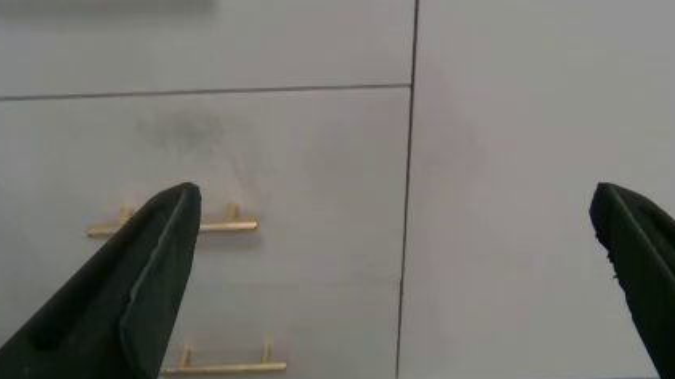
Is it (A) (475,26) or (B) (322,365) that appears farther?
(B) (322,365)

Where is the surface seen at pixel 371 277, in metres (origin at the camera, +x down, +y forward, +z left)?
(0.093, 0.543, -0.037)

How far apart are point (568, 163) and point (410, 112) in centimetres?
15.4

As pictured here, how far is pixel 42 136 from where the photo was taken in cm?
41.9

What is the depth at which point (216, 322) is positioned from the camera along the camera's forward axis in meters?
0.592

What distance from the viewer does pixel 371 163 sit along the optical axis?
44.3 cm

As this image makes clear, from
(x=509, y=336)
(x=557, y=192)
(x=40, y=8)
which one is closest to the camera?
(x=40, y=8)

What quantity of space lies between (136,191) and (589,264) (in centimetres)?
46.0

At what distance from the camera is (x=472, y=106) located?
0.409 meters

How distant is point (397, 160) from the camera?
1.450ft

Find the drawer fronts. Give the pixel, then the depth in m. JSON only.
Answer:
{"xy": [141, 162], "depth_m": 0.437}

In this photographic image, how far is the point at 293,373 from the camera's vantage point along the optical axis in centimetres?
67.6

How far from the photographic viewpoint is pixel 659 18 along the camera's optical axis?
36.1 centimetres

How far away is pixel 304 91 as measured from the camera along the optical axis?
0.397 m

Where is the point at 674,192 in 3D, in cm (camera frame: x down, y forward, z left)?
(0.3, 47.7, -32.0)

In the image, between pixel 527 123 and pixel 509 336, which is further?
pixel 509 336

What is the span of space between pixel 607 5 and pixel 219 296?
44.6 centimetres

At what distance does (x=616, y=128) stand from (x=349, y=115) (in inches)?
8.83
